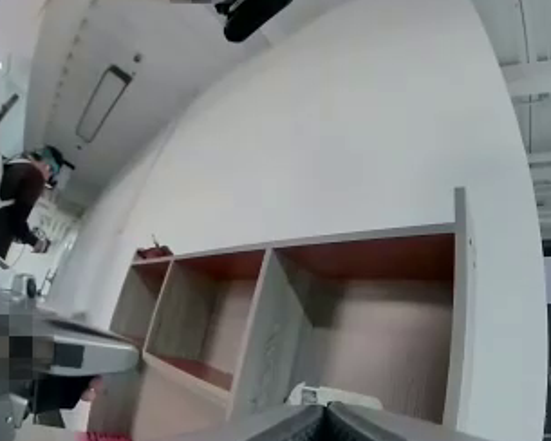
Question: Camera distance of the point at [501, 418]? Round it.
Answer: about 19 cm

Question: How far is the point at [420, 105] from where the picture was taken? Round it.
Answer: about 59 cm

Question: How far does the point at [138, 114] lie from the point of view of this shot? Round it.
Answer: about 291 cm

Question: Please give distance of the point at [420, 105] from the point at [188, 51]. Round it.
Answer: about 228 cm

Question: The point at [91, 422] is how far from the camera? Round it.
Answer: about 62 cm

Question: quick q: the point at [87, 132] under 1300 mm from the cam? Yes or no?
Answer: no

